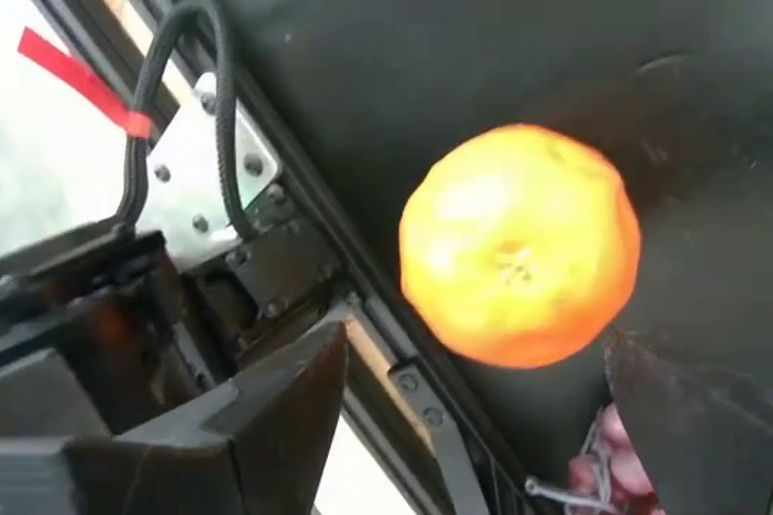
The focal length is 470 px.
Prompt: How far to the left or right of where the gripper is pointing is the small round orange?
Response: 10 millimeters right, approximately.

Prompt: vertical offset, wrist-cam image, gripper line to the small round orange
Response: Looks like 25 millimeters up.

